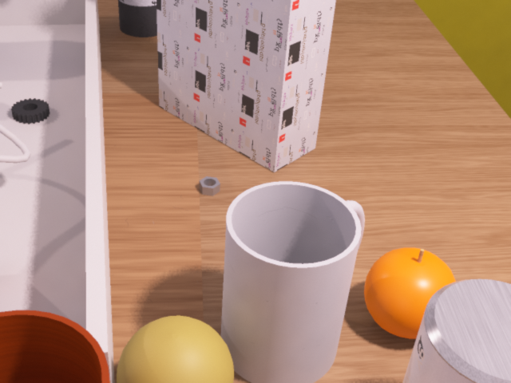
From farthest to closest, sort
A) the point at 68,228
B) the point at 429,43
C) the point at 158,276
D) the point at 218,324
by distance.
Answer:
the point at 429,43 > the point at 68,228 > the point at 158,276 > the point at 218,324

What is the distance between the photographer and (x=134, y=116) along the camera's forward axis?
0.674 meters

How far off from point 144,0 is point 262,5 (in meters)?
0.309

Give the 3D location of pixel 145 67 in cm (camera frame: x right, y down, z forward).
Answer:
(-12.5, -14.2, 76.2)

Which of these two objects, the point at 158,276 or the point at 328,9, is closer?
the point at 158,276

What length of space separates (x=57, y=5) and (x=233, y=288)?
562mm

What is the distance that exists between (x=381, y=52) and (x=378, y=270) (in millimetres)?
458

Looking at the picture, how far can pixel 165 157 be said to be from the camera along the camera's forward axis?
618 millimetres

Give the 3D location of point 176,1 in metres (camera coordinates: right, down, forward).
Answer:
(-0.071, -0.172, 0.603)

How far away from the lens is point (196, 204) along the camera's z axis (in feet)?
1.852

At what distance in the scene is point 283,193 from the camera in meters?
0.422

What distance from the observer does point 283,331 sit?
15.26 inches

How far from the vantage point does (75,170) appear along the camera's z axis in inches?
23.15

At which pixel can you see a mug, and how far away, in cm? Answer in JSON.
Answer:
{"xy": [282, 298], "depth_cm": 37.2}

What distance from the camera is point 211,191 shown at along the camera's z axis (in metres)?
0.573

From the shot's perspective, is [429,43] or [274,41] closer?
[274,41]

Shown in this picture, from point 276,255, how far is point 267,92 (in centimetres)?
17.4

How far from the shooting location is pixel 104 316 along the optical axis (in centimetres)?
36.0
